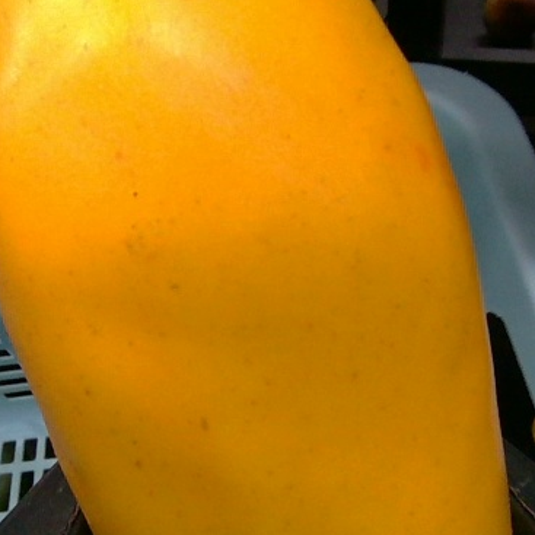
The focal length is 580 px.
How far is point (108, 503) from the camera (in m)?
0.063
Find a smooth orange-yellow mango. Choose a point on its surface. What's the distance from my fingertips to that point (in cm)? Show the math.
Where the fingertips would meet: at (289, 423), depth: about 10.0 cm
Smooth orange-yellow mango: at (232, 263), depth: about 5.5 cm
Ahead = object depth - fingertip depth = 5.5 - 10.0 = -4.5 cm
Right of the fingertips: about -0.9 cm
Down from the fingertips: about -2.5 cm
Distance = sqrt(ahead^2 + right^2 + down^2) = sqrt((-4.5)^2 + (-0.9)^2 + (-2.5)^2) = 5.2 cm
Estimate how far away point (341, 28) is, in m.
0.061
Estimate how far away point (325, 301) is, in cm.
5.6
